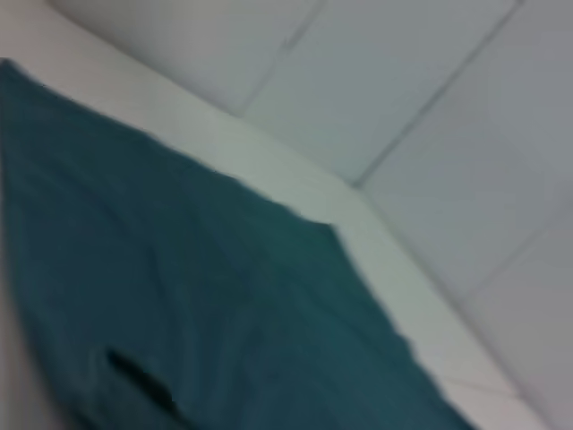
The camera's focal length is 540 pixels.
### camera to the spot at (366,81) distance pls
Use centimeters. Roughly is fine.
107 cm

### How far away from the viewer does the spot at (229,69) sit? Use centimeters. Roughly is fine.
95 cm

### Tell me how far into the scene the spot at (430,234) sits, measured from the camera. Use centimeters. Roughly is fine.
109 cm

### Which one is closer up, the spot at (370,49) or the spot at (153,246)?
the spot at (153,246)

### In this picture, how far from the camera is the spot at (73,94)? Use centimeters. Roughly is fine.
60 cm

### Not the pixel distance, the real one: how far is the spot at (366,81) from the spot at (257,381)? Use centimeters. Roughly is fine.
79 cm

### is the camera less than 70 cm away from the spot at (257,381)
yes

